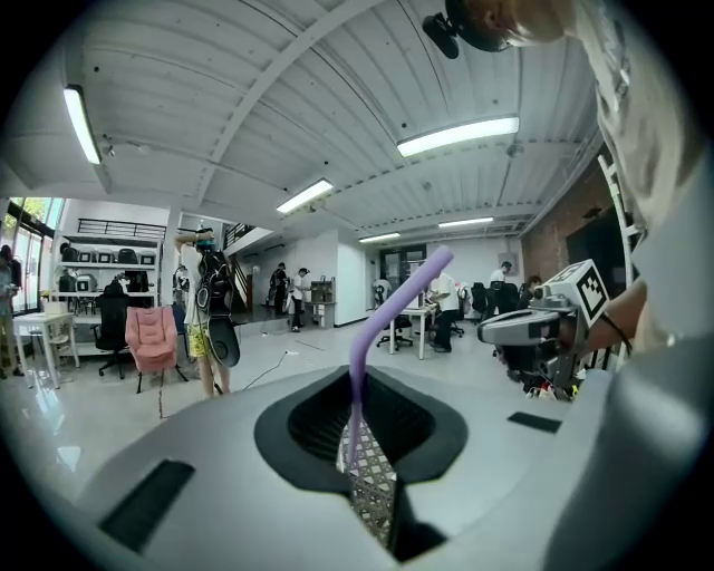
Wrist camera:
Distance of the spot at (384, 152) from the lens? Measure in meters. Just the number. 1.855
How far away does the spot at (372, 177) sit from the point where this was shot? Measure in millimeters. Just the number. 2435
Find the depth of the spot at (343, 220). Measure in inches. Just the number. 154.5
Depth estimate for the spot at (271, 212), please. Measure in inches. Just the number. 136.6
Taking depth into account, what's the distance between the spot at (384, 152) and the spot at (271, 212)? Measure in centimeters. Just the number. 283.6
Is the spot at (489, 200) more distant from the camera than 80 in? yes
